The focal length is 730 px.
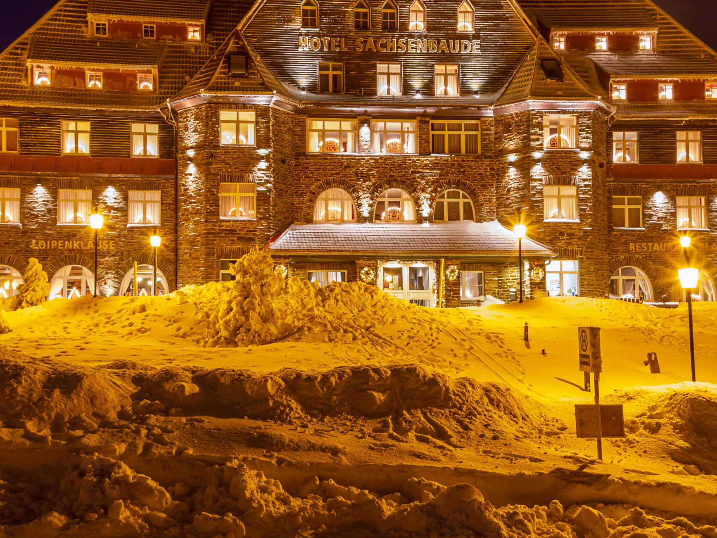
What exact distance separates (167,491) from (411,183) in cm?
2554

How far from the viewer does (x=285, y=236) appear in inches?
1187

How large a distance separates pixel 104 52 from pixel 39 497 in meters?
30.0

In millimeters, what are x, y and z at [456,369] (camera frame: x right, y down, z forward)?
(2329, 2362, 17614)

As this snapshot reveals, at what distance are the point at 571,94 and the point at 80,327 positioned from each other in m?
22.3

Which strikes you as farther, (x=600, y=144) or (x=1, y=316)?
(x=600, y=144)

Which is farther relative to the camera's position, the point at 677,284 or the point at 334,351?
the point at 677,284

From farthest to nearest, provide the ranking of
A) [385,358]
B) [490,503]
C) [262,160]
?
[262,160]
[385,358]
[490,503]

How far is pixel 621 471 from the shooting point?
32.0 feet

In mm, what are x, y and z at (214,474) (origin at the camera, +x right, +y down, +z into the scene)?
(-1599, 2260, 8196)

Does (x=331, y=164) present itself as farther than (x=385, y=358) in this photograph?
Yes

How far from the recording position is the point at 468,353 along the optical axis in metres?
19.3

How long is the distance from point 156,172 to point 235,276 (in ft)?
49.8

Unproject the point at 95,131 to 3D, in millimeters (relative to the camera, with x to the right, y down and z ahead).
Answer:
(-12285, -6427, 33263)

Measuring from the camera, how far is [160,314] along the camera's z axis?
21496mm

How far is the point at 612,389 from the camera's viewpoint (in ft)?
54.1

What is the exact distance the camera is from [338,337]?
19.0 m

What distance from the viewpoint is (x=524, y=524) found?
8.05 meters

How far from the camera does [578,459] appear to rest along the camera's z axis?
1022cm

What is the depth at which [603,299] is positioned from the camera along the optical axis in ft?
89.0

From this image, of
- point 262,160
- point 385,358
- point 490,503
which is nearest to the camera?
point 490,503

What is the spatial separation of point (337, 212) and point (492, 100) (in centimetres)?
880

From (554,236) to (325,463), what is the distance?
2472 cm
